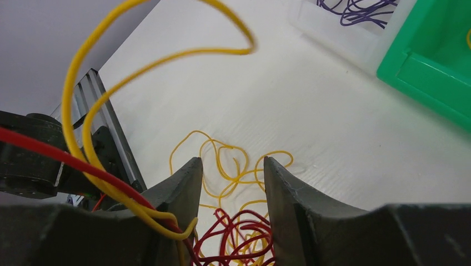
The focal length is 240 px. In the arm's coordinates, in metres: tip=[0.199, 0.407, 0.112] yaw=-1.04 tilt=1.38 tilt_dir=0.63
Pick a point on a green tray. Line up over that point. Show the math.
Green tray: at (424, 68)
Where the gripper would land: (283, 193)
Offset right in the image ≈ 0.126 m
Offset up in the image ≈ 0.064 m
Image right, in the arm's axes = (cos(yaw), sin(yaw)) = (cos(-1.04), sin(-1.04)) = (0.506, -0.862)
Image up, in the arm's axes = (-sin(yaw), cos(yaw)) = (0.862, 0.506)
Move = offset right × image right + offset up × image up = 0.126 × (0.506, -0.862) + 0.064 × (0.862, 0.506) = (0.119, -0.076) m
Target = tip + move = (0.199, 0.407) + (0.119, -0.076) = (0.318, 0.331) m
Length of the move = √(0.119² + (-0.076)²) = 0.141 m
Lined up already (within 0.02 m)? 0.141 ≥ 0.02, so no
